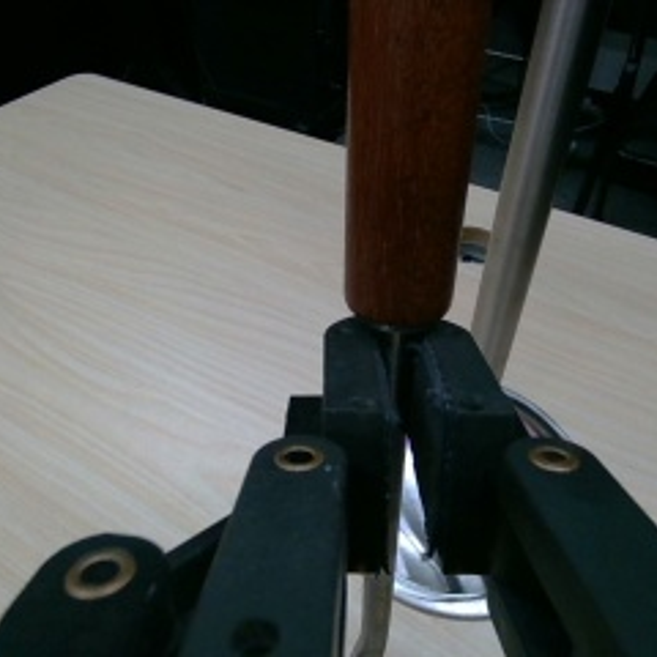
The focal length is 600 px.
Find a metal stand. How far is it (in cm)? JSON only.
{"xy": [529, 192], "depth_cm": 19.5}
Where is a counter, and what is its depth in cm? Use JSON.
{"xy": [9, 316], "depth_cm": 42.5}
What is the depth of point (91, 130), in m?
0.623
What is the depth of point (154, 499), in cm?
32.2
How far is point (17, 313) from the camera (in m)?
0.427
